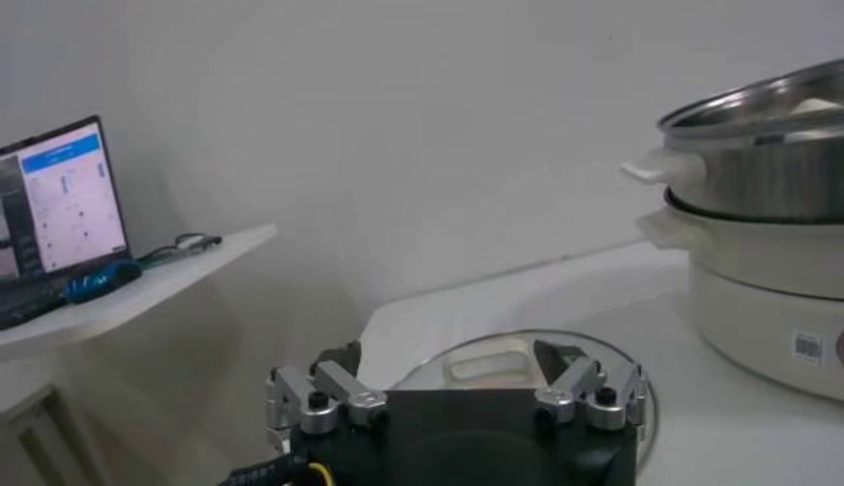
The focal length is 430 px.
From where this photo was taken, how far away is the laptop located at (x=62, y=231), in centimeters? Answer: 72.0 cm.
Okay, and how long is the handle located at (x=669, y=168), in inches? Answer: 2.9 in.
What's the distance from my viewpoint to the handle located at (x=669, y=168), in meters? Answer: 0.351 m.
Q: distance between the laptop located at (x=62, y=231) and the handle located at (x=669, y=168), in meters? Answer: 0.891 m.
